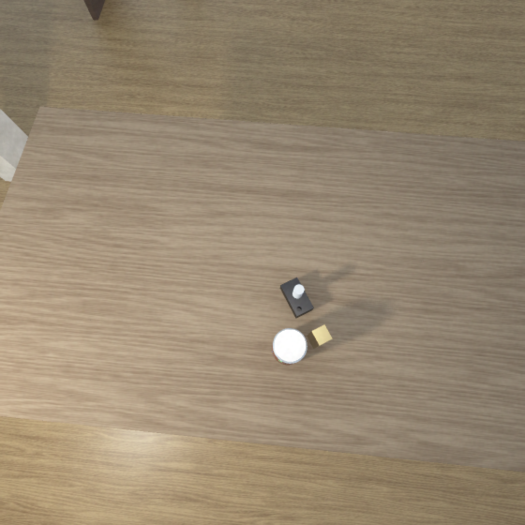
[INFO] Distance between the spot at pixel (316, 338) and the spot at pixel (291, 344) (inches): 2.4in
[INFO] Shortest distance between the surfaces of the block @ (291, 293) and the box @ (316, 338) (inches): 1.9in
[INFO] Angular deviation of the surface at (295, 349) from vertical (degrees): 90°
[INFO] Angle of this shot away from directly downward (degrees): 19°
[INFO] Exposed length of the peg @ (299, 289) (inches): 1.8in
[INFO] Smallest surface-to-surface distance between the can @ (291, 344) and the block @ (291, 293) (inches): 1.6in
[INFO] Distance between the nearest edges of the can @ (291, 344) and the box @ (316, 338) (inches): 0.8in
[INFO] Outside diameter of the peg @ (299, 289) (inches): 0.9in
